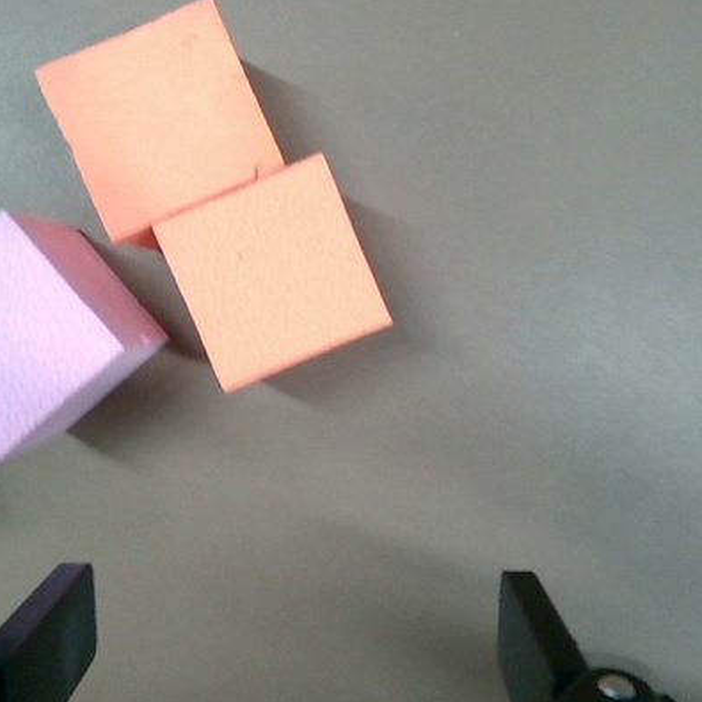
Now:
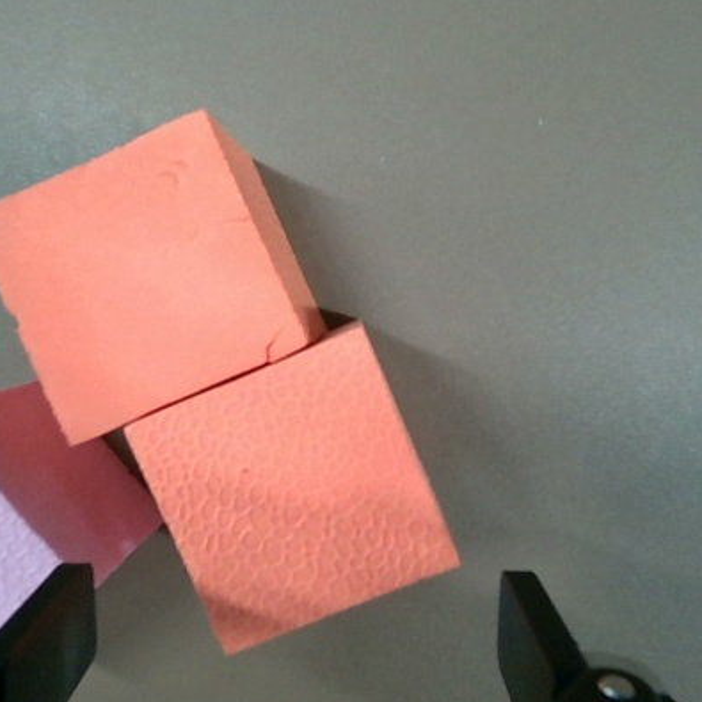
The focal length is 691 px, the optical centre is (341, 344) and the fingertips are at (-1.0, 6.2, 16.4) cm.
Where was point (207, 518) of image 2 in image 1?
[211, 289]
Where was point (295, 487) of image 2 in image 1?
[274, 266]
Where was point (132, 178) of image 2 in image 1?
[159, 45]
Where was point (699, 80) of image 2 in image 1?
[574, 5]
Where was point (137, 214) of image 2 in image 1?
[163, 71]
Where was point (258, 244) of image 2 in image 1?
[250, 94]
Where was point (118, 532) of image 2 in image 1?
[137, 329]
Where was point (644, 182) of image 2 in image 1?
[534, 80]
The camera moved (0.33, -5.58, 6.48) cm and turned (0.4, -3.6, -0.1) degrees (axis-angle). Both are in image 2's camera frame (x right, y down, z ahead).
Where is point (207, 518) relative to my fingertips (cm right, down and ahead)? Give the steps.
Match in image 1: (211, 289)
Lens distortion: small
Corrected for the turn = (211, 289) rotated by (-0.4, 3.6, 0.1) degrees = (256, 294)
Shift in y = 294 − 518 = -224 px
Pixels from centre = 294 − 344 = -50 px
Depth = (focal length × move down − pixels from centre × move ahead) ÷ shift = (691 × (-5.58) − (-50) × 6.48) ÷ (-224) = (-3855.78 − (-324)) ÷ (-224) = -3531.78 ÷ (-224) = 15.8 cm
Right of the camera = (x − centre x) × depth ÷ focal length = (207 − 341) × 15.8 ÷ 691 = -3.1 cm
Down from the camera = (y − centre y) × depth ÷ focal length = (518 − 344) × 15.8 ÷ 691 = 4.0 cm
From the fingertips = (right, down, depth) − fingertips = (-3.1, 4.0, 15.8) − (-1.0, 6.2, 16.4) = (-2.1, -2.2, -0.6) cm
Between the fingers? no
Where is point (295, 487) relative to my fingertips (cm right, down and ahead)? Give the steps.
Match in image 1: (274, 266)
Lens distortion: small
Corrected for the turn = (274, 266) rotated by (-0.4, 3.6, 0.1) degrees = (318, 271)
Shift in y = 271 − 487 = -216 px
Pixels from centre = 271 − 344 = -73 px
Depth = (focal length × move down − pixels from centre × move ahead) ÷ shift = (691 × (-5.58) − (-73) × 6.48) ÷ (-216) = (-3855.78 − (-473.04)) ÷ (-216) = -3382.74 ÷ (-216) = 15.7 cm
Right of the camera = (x − centre x) × depth ÷ focal length = (295 − 341) × 15.7 ÷ 691 = -1.0 cm
Down from the camera = (y − centre y) × depth ÷ focal length = (487 − 344) × 15.7 ÷ 691 = 3.2 cm
From the fingertips = (right, down, depth) − fingertips = (-1.0, 3.2, 15.7) − (-1.0, 6.2, 16.4) = (0.0, -3.0, -0.7) cm
Between the fingers? no
